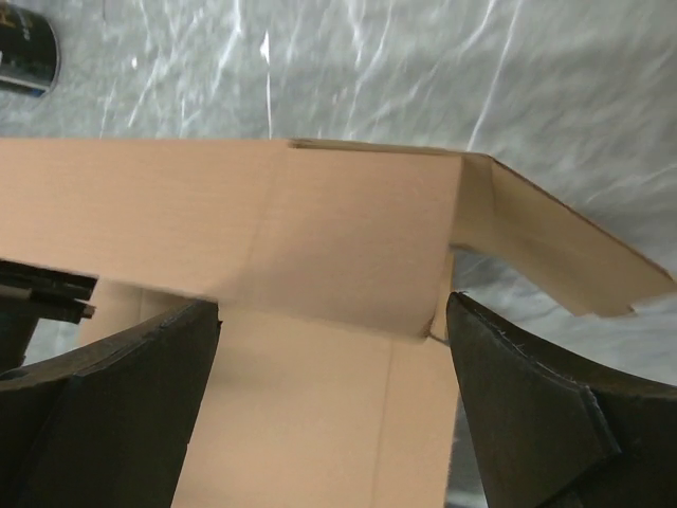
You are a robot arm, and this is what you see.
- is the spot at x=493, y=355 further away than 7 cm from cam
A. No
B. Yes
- B. Yes
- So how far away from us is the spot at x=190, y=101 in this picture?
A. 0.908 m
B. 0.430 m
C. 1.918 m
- B. 0.430 m
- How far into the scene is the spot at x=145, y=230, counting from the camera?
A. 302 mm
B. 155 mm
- B. 155 mm
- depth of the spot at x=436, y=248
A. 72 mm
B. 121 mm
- B. 121 mm
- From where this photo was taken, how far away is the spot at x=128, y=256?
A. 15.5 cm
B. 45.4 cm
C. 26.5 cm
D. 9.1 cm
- A. 15.5 cm
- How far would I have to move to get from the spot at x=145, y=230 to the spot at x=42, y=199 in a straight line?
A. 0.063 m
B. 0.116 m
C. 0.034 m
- A. 0.063 m
